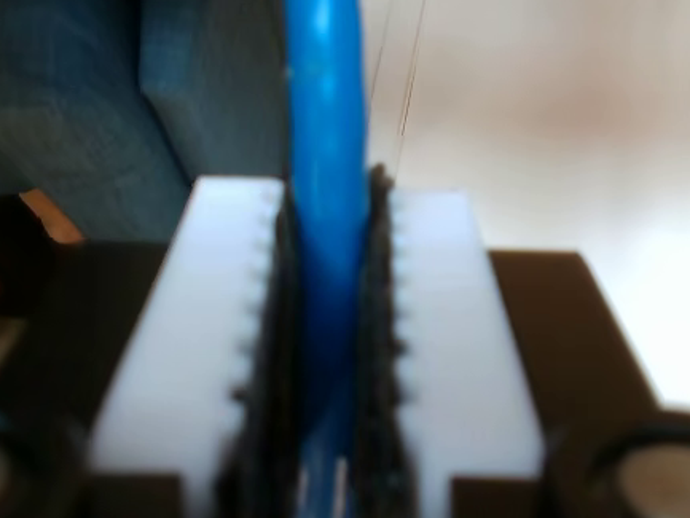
In the comparison between the spot at pixel (117,15) and the spot at pixel (407,85), the closer to the camera is the spot at pixel (117,15).
The picture puts the spot at pixel (72,332) at a depth of 8.0 cm.
distance from the spot at pixel (246,314) to the spot at pixel (72,332) is roughly 1.4 cm
Straight-line distance, the spot at pixel (117,15) to the spot at pixel (217,172): 27.7 cm.
From the camera's viewpoint, the closer of the spot at pixel (246,314) and the spot at pixel (217,172) is the spot at pixel (246,314).
As for the spot at pixel (424,327) and the spot at pixel (569,142), the farther away is the spot at pixel (569,142).
The spot at pixel (407,85) and the spot at pixel (569,142) sit about 33.2 cm from each other.
